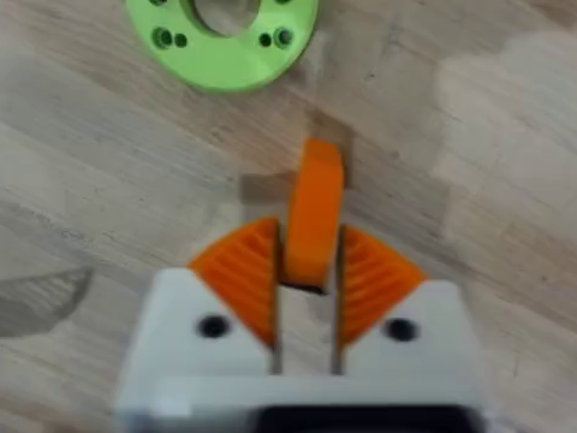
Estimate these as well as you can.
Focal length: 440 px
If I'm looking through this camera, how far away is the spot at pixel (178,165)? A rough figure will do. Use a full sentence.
The camera depth at the spot at pixel (178,165) is 253 millimeters.
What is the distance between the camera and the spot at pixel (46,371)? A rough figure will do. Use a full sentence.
Along the camera's viewing axis, the spot at pixel (46,371) is 313 millimeters out.
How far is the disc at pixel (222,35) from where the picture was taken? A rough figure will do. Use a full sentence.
The z-distance from the camera to the disc at pixel (222,35) is 218 millimeters.
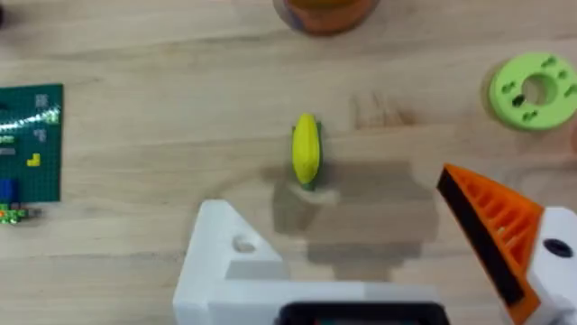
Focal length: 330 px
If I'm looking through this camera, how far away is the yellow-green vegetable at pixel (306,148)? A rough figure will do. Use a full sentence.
The camera depth at the yellow-green vegetable at pixel (306,148) is 375 millimeters.
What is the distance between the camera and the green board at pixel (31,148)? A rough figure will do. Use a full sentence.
Along the camera's viewing axis, the green board at pixel (31,148) is 446 millimeters out.
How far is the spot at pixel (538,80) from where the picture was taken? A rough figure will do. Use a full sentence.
The z-distance from the camera to the spot at pixel (538,80) is 377 millimeters.
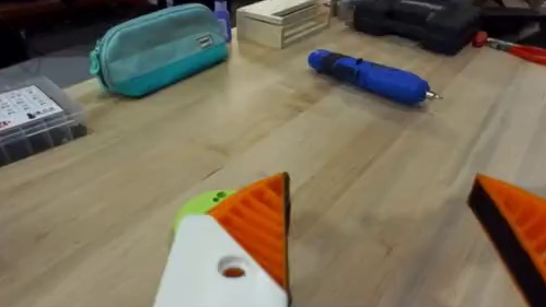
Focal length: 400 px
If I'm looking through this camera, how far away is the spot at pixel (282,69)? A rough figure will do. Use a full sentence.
The camera depth at the spot at pixel (282,69) is 709 millimeters.
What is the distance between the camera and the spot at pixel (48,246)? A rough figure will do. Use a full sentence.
Along the camera's viewing axis, the spot at pixel (48,246) is 369 millimeters out.
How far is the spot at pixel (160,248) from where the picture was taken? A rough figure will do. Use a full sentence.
The z-distance from the camera to the spot at pixel (160,248) is 369 millimeters.
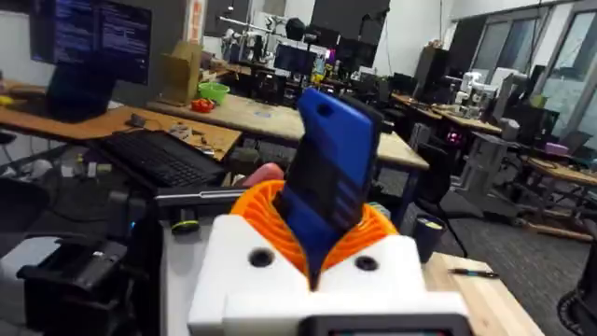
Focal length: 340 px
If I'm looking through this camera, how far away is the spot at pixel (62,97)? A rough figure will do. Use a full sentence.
The camera depth at the spot at pixel (62,97) is 1696 millimeters.
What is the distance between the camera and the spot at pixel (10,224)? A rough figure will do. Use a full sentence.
Along the camera's viewing axis, the spot at pixel (10,224) is 1244 millimeters out.
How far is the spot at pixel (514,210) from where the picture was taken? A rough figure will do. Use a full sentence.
The z-distance from the camera to the spot at pixel (514,210) is 3534 millimeters.
